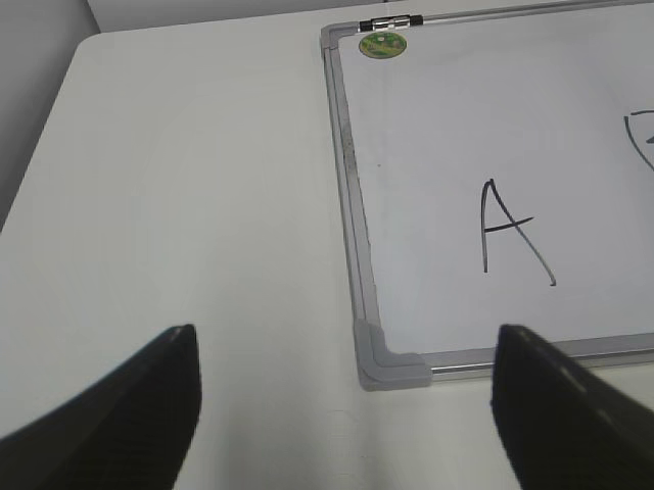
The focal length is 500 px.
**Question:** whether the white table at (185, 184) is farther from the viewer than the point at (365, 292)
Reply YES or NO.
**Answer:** YES

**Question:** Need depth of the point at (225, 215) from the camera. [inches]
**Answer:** 17.7 in

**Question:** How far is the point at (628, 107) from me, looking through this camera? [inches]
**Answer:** 19.6 in

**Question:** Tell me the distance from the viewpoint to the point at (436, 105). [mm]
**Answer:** 522 mm

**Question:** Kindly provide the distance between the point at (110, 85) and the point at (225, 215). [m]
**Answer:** 0.263 m

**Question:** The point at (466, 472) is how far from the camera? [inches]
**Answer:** 12.1 in

